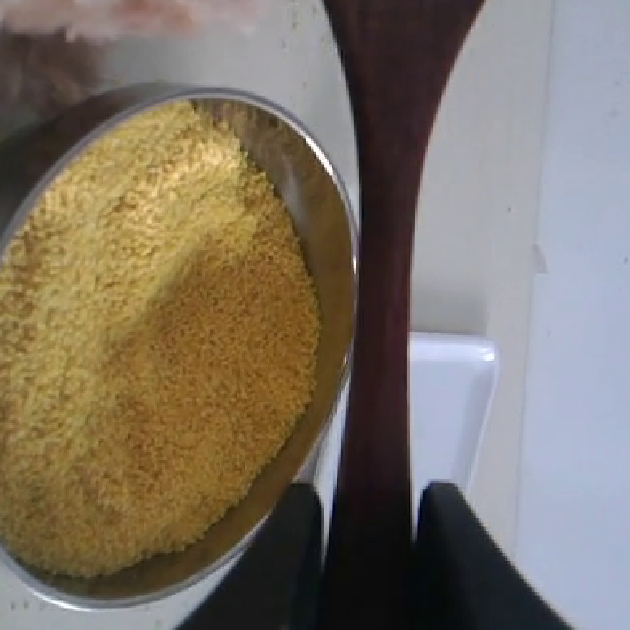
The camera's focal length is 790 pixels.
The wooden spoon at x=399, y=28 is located 2.9 in from the end effector's fingertips.
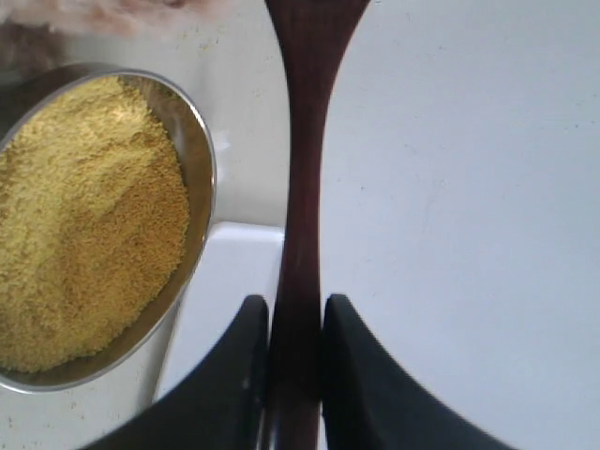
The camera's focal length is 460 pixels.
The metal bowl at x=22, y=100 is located 4.7 in from the end effector's fingertips.
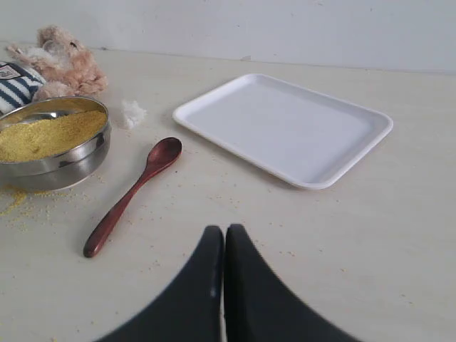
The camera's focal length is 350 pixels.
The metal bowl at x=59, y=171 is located 11.7 in from the end effector's fingertips.
